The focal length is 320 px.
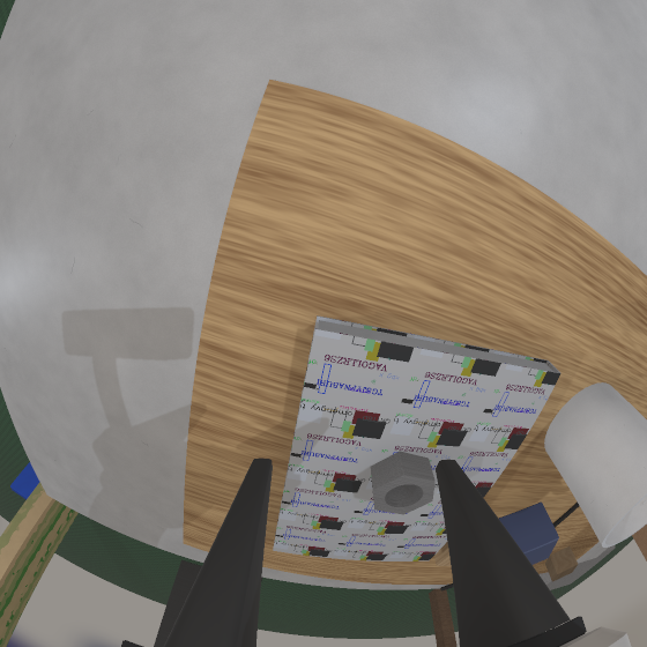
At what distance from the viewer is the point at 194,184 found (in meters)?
0.149

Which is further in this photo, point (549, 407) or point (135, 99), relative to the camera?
point (549, 407)

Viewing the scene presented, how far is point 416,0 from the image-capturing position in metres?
0.104

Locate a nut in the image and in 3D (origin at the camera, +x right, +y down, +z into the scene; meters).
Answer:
(398, 475), at (0.044, 0.089, 0.173)

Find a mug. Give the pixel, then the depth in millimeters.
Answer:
(603, 460), 141 millimeters

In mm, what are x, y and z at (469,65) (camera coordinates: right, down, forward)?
(75, -133, 118)

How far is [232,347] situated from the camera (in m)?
0.184

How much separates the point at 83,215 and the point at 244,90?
0.122m

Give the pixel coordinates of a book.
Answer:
(388, 417)

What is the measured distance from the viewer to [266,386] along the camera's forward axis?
193 millimetres

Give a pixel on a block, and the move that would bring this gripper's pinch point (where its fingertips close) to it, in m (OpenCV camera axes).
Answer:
[532,532], offset (0.189, 0.154, 0.123)

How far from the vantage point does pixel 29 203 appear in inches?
5.85

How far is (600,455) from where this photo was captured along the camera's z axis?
5.72 inches

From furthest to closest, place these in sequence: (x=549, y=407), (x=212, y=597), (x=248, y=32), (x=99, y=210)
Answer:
(x=549, y=407)
(x=99, y=210)
(x=248, y=32)
(x=212, y=597)

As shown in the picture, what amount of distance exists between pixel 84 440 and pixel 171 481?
9.4 cm

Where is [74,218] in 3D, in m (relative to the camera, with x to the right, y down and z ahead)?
(-0.157, -0.066, 0.154)

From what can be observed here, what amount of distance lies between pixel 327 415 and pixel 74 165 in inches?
8.61

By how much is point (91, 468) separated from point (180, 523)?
0.357ft

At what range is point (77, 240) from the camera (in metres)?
0.160

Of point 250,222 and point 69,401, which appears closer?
point 250,222

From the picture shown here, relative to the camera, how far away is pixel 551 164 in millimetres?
135
